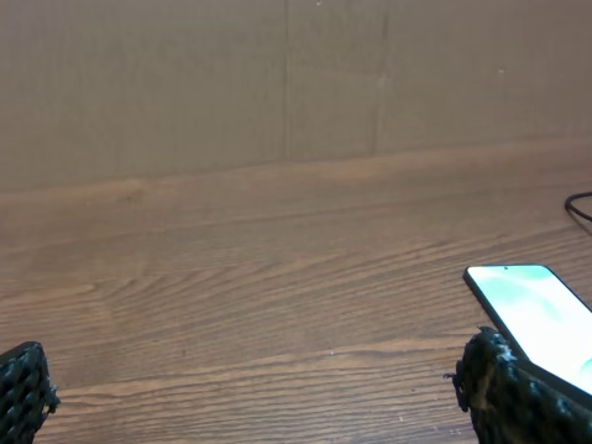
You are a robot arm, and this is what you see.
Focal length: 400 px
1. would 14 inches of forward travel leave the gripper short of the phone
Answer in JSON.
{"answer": false}
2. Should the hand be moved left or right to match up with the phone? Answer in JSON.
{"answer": "right"}
